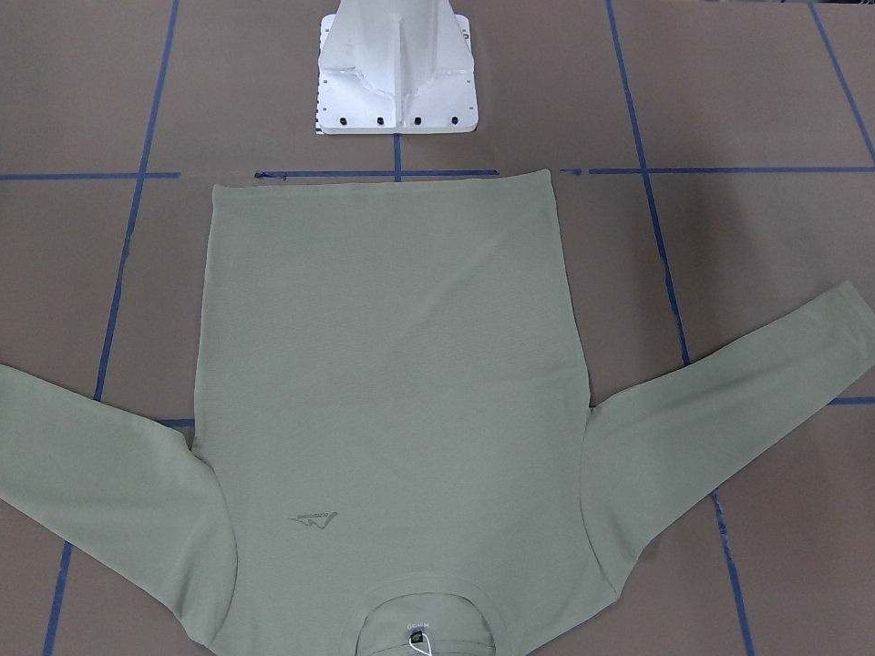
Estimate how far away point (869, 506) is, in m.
0.812
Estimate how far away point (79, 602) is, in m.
0.725
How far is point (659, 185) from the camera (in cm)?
101.6
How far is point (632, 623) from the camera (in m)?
0.741
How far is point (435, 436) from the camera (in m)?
0.811
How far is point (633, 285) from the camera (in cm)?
93.5
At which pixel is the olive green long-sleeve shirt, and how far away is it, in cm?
(388, 445), 81.3 cm
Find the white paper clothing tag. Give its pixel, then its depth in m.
(419, 641), 0.718 m
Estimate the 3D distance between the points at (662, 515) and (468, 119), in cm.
67.2
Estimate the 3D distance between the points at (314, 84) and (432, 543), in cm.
77.0
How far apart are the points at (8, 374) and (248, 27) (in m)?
0.701
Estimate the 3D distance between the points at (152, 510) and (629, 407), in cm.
61.8
